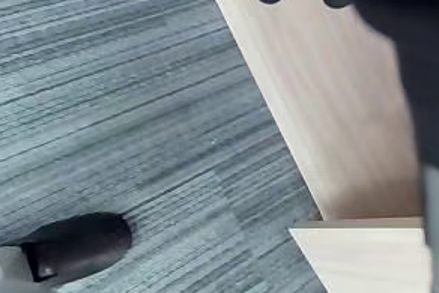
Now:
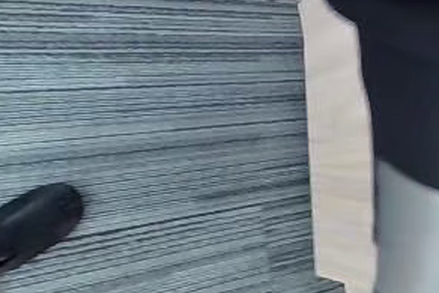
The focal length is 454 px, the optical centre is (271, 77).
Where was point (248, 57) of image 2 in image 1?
[153, 24]
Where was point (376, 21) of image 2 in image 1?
on the gripper
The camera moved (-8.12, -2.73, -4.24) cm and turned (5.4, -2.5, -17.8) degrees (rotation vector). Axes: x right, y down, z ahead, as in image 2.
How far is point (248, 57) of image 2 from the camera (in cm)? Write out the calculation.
In image 1: (153, 24)
Lens distortion: small
Without the rotation = (153, 24) rotated by (-5.4, 2.5, 17.8) degrees = (190, 37)
Disparity in x = 190 - 248 = -58 px
Pixels from centre = 190 - 271 = -81 px
Depth = (focal length · move right - pixels from centre · move ahead) / disparity = (454 · (-8.12) - (-81) · (-4.24)) / (-58) = (-3686.48 - 343.44) / (-58) = -4029.92 / (-58) = 69.5 cm
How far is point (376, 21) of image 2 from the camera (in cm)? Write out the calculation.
In image 1: it moves with the camera, so can't triangulate
Depth ≈ 5.4 cm
